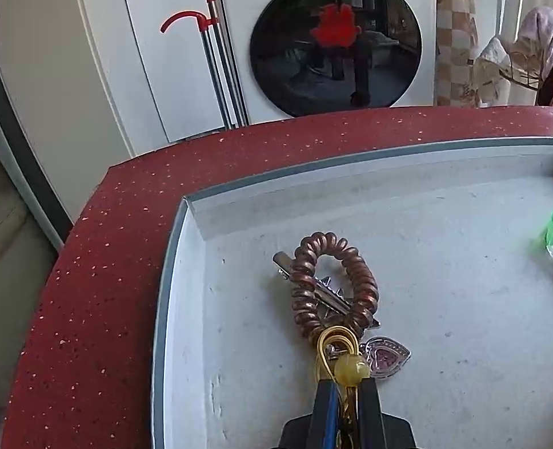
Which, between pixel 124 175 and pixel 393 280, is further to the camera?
pixel 124 175

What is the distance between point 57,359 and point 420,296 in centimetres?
21.9

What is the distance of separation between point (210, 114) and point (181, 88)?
12.8 centimetres

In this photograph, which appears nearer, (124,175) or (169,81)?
(124,175)

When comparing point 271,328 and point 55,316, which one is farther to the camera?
point 55,316

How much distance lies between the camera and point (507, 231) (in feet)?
0.565

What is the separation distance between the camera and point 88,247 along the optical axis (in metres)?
0.268

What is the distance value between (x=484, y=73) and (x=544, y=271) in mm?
847

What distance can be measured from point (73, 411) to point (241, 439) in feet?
0.354

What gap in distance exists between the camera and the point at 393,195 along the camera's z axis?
0.213 meters

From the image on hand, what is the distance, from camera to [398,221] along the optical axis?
0.641 ft

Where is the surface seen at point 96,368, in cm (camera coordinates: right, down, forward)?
(-10.7, 7.4, 17.2)

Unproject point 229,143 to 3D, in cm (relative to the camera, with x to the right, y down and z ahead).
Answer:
(-4.8, -8.0, 34.0)

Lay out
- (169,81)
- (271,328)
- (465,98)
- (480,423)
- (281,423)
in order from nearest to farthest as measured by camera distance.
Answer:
(480,423) < (281,423) < (271,328) < (169,81) < (465,98)

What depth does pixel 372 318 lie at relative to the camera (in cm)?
14.0

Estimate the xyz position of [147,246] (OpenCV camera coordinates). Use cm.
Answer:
(-9.4, 1.2, 24.5)

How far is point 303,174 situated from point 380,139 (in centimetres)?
12.2

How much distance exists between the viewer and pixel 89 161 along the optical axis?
2.556 feet

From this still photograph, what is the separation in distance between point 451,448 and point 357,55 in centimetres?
103.3

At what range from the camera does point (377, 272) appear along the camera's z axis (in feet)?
0.559

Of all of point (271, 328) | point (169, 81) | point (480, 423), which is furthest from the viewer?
point (169, 81)

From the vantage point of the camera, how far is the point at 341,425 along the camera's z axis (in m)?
0.100

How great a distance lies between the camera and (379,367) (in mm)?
125
